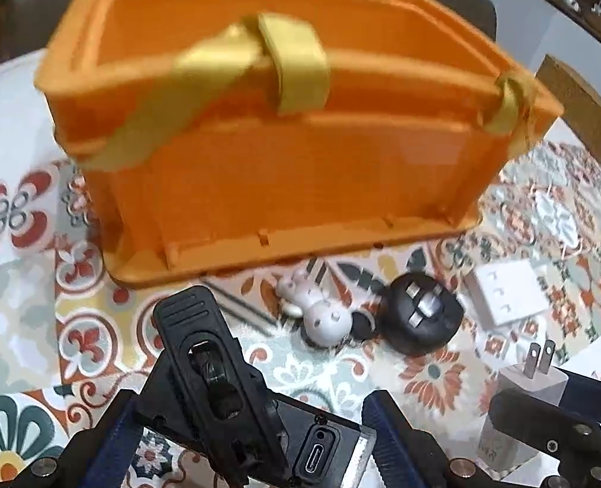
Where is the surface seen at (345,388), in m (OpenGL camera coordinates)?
(0.028, -0.084, -0.202)

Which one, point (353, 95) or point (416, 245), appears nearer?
point (353, 95)

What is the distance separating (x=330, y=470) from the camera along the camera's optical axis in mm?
87

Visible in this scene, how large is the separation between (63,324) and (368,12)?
344 mm

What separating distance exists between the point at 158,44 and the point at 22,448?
0.299m

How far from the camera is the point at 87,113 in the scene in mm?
106

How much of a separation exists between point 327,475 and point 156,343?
0.142 meters

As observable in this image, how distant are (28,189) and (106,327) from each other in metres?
0.155

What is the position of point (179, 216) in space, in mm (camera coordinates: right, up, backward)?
(-65, 16, -188)

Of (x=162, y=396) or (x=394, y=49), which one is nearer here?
(x=162, y=396)

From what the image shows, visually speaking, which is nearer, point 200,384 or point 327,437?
point 200,384

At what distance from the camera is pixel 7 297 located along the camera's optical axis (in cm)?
18.6

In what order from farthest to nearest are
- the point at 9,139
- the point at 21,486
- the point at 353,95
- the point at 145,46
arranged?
the point at 9,139 → the point at 145,46 → the point at 353,95 → the point at 21,486

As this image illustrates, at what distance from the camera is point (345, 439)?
0.092m

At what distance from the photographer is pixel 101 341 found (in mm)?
187

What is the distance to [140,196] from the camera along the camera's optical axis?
166 mm

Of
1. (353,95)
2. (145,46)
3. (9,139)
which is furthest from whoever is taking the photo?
(9,139)

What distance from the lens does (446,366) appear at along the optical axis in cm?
22.5

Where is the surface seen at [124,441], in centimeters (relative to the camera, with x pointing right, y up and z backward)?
(-4.8, -5.3, -8.0)

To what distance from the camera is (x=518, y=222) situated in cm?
33.4

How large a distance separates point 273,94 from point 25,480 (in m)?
0.141

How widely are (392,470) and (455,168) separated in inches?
7.79

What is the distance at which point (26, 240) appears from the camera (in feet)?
0.700
